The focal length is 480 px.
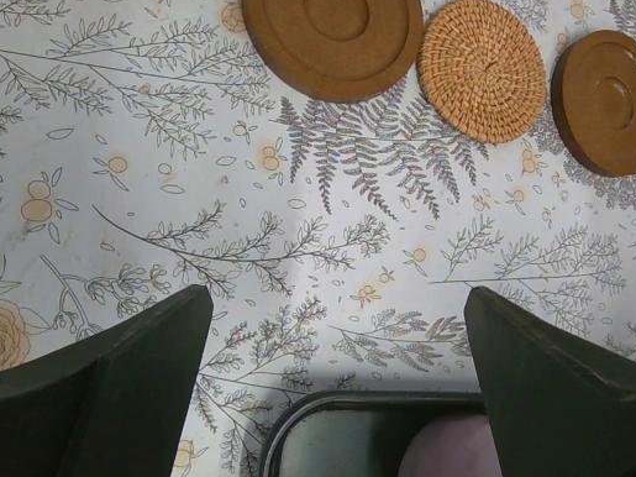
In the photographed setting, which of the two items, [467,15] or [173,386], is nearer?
[173,386]

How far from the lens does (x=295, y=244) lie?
27.2 centimetres

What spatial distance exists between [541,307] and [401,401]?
0.130 m

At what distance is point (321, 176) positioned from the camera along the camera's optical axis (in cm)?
27.9

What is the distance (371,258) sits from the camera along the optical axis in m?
0.285

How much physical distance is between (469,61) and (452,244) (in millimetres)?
121

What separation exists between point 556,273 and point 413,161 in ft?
0.437

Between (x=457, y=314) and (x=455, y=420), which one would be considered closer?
(x=455, y=420)

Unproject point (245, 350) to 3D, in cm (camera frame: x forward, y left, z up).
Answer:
(26.0, 3.9, -6.0)

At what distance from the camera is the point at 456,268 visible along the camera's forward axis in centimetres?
30.2

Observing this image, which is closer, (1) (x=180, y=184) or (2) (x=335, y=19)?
(1) (x=180, y=184)

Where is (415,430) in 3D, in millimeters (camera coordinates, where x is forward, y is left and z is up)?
(284, -59, -115)

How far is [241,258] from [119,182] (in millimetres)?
72

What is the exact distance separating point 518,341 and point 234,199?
0.616 ft

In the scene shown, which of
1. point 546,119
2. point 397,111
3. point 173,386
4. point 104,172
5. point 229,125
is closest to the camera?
point 173,386

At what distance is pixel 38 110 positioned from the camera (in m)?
0.238

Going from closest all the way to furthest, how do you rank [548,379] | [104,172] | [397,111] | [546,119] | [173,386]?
1. [548,379]
2. [173,386]
3. [104,172]
4. [397,111]
5. [546,119]

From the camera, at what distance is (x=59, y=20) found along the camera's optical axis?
24.3cm

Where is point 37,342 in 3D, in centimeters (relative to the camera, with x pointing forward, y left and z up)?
(23.2, 13.1, -4.9)

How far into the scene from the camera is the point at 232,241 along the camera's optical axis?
0.858ft

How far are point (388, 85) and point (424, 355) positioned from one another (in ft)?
0.540

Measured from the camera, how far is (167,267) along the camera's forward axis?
251mm

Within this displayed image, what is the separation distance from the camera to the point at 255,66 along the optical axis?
27.1 centimetres
